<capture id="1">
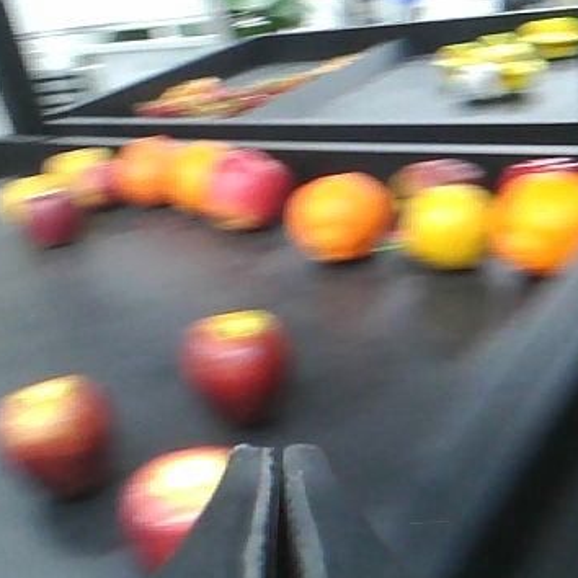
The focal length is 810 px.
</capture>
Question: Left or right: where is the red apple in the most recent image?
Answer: left

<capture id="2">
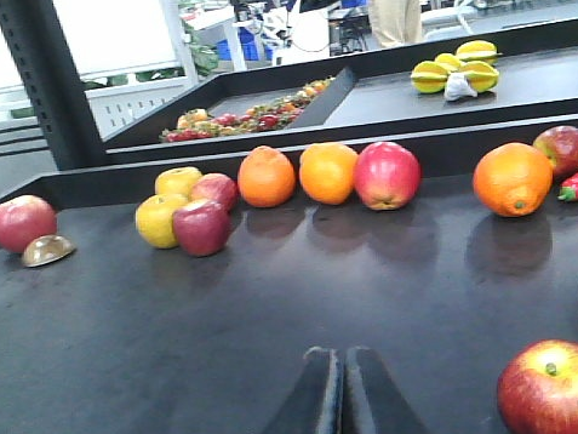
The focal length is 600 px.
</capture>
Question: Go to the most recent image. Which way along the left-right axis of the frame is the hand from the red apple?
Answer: left

